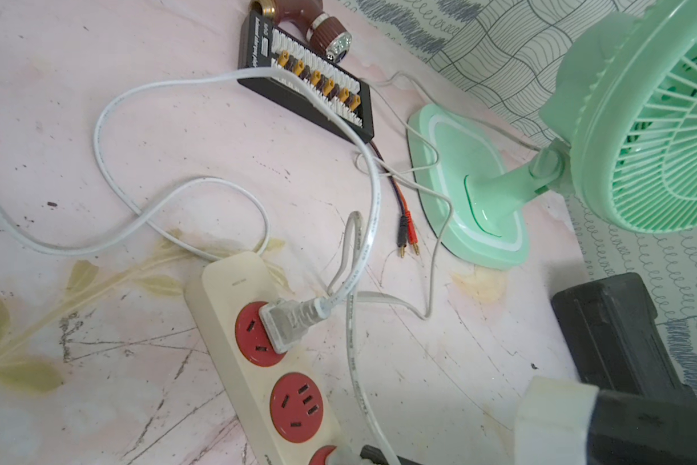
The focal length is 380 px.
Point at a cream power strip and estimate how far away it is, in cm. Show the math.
Position in the image: (272, 385)
Edge pixels: (258, 461), (339, 425)
Size in pixels = √((339 − 258)² + (461 − 425)²) = 89 px
Actual size ≈ 5.2 cm
Depth = focal length × actual size ÷ size in pixels = 380 × 5.2 ÷ 89 = 22.2 cm
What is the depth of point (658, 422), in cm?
11.2
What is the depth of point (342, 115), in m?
0.369
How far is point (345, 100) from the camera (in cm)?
38.5
